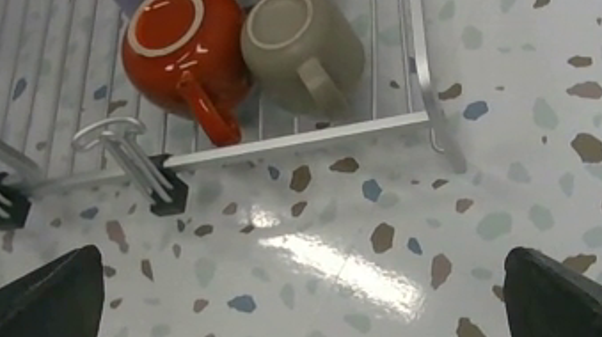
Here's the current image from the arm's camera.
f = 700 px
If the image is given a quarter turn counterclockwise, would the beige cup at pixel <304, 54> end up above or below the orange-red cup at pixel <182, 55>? above
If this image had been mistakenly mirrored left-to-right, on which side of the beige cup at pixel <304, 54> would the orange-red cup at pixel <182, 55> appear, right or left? right
